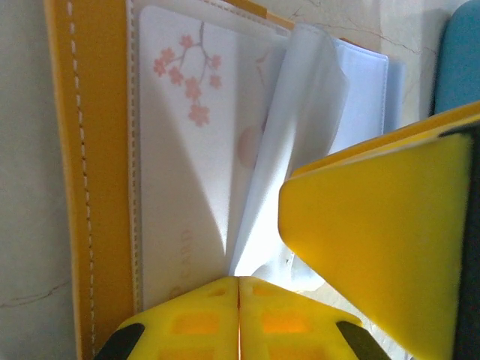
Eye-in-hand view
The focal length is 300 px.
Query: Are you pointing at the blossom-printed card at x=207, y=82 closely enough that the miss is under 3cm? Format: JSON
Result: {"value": false}
